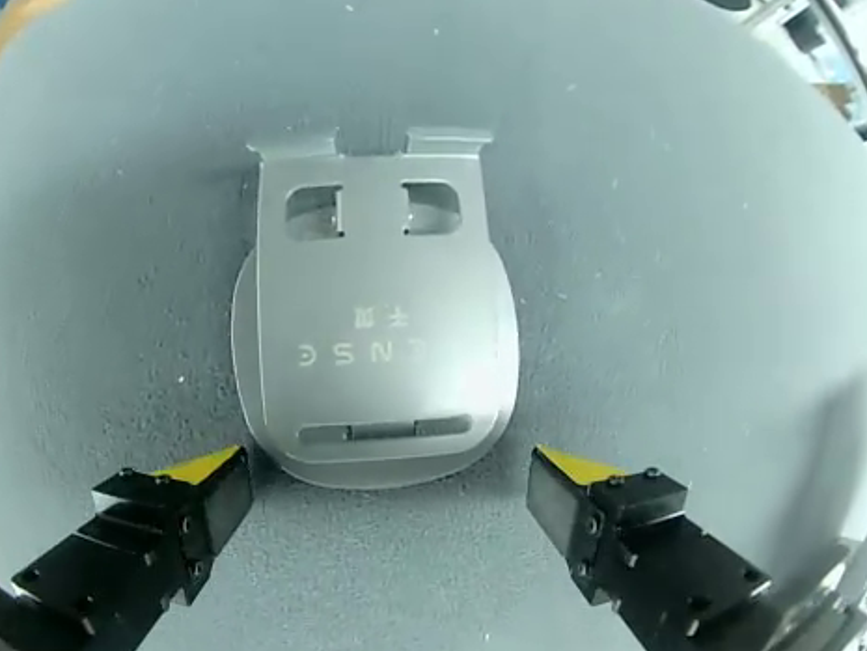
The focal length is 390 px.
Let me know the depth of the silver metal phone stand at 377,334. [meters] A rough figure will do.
0.09 meters
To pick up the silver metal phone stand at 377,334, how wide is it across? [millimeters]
85 millimeters
